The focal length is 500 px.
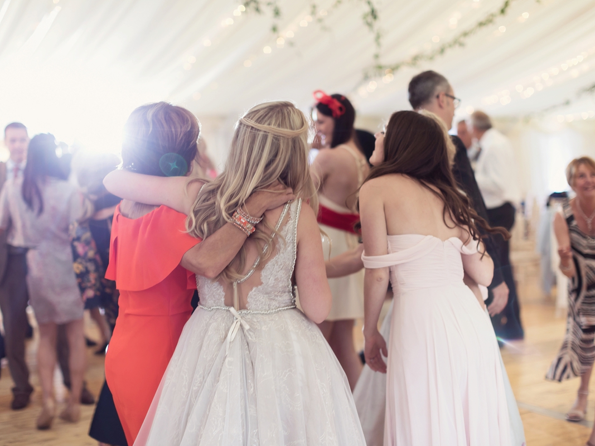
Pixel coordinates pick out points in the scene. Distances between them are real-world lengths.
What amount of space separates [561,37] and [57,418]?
23.7 feet

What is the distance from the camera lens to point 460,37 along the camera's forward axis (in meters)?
5.42

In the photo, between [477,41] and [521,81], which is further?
[521,81]

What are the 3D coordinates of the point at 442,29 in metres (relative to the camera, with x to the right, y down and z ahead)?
(1.78, -2.37, 6.17)

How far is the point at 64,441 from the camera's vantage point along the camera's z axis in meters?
2.68

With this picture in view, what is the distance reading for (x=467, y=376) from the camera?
5.32 ft

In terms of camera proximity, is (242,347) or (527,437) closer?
(242,347)

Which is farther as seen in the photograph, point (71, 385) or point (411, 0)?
point (411, 0)

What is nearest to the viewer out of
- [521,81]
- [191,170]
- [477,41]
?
[191,170]

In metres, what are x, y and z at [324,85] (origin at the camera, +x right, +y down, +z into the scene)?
(0.45, -2.27, 8.28)

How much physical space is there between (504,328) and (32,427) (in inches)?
145

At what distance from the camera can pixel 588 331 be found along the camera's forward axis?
9.38 ft

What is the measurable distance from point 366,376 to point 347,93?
22.3 ft

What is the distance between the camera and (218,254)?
4.52ft

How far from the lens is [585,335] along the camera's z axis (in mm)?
2857

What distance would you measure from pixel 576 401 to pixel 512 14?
4.53 m

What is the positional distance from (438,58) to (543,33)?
1.33m

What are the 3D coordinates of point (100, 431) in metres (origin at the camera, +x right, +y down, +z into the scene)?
(-0.85, 0.90, 2.14)

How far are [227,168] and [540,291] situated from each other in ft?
22.0

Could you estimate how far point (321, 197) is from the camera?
2.66 meters

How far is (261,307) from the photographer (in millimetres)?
1451

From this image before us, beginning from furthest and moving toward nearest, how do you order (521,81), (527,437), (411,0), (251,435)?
(521,81)
(411,0)
(527,437)
(251,435)

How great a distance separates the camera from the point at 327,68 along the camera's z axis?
748 cm
